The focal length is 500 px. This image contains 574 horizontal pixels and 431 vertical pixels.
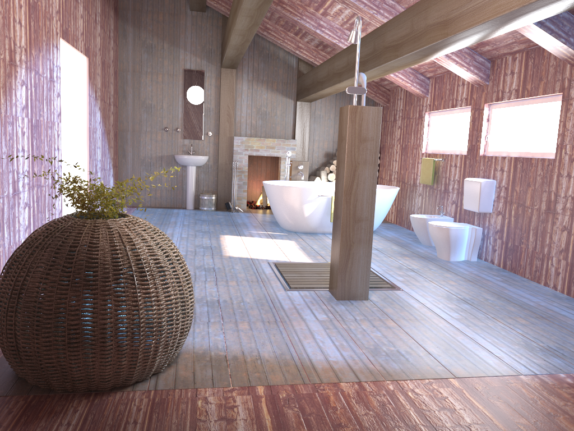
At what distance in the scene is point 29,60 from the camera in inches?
164

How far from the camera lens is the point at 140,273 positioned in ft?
7.51

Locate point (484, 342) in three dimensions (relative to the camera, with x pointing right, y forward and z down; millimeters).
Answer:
(1236, 3109, 794)

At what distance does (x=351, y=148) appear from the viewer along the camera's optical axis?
3.68 meters

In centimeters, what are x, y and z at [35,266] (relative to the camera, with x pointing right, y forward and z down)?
(-111, 220, 23)

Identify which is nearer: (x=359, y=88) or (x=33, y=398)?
(x=33, y=398)

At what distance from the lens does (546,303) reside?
13.2ft

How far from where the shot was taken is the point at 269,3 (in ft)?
15.1

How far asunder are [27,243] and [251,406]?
1291mm

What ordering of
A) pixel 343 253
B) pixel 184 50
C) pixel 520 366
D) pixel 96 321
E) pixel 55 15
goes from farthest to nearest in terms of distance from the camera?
pixel 184 50 > pixel 55 15 > pixel 343 253 > pixel 520 366 > pixel 96 321

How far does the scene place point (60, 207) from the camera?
5181 millimetres

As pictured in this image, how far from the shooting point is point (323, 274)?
457 centimetres

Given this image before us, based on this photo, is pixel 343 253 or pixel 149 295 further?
pixel 343 253

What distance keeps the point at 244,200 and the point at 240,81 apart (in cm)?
209

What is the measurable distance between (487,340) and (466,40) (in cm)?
211

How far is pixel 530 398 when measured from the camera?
241cm

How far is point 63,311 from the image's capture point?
212 cm

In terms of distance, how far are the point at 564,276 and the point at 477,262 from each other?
116cm

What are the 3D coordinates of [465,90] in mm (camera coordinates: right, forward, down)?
(2177, 6061, -1521)

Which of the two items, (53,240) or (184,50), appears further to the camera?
(184,50)

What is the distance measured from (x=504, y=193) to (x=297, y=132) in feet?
14.8

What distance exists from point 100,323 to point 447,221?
4.97 meters

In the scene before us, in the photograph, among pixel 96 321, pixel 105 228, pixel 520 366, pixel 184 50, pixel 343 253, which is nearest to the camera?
pixel 96 321
